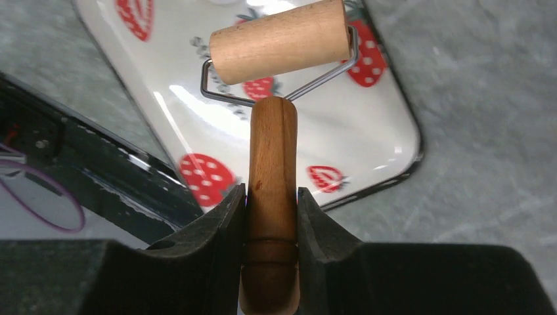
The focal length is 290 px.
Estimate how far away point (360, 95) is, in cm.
28.4
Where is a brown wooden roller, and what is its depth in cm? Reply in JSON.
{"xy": [269, 288], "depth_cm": 11.7}
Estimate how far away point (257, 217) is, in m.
0.13
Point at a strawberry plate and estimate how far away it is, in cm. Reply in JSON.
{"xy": [358, 132], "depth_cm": 29.5}
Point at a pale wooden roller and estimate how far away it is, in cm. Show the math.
Position in the image: (287, 42)
Opposite edges: (211, 57), (347, 26)
Apparent size = √((347 − 211)² + (57 − 26)²) = 139 px
True size ≈ 9.0 cm
Depth = focal length × true size ÷ apparent size = 290 × 9.0 ÷ 139 = 18.8 cm
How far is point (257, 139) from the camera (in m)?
0.14
